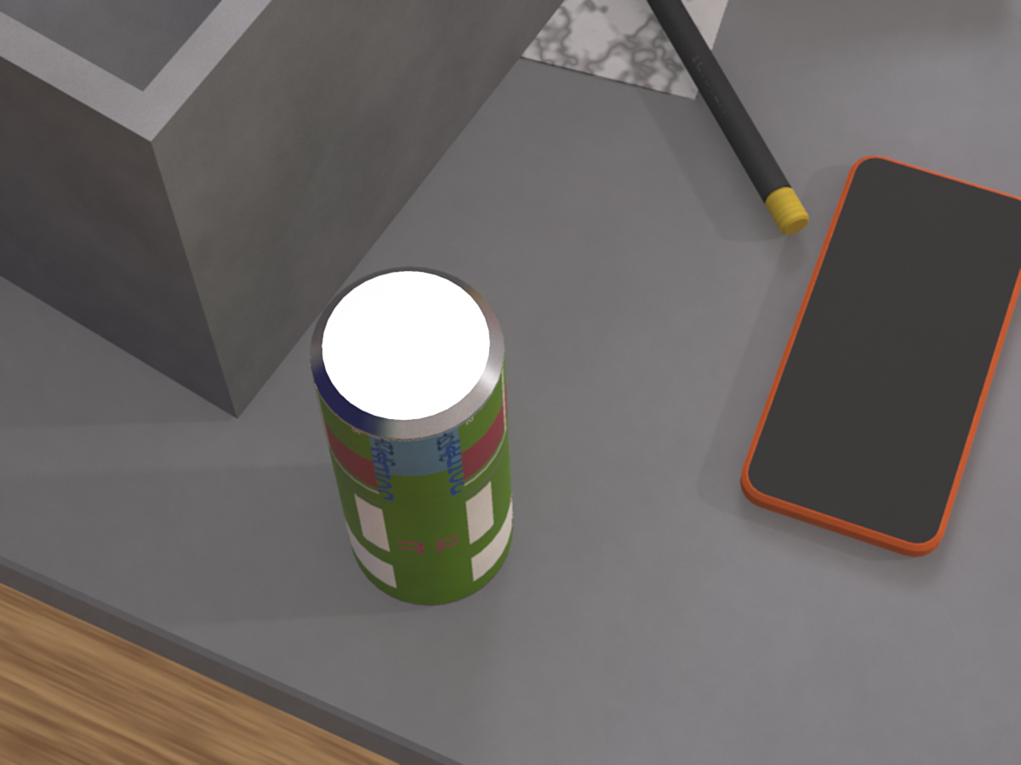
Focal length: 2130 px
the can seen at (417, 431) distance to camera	567 mm
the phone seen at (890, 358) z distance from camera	712 mm
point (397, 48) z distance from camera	675 mm
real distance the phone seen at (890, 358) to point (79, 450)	273 mm
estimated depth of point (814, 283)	726 mm
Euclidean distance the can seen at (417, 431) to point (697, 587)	155 mm
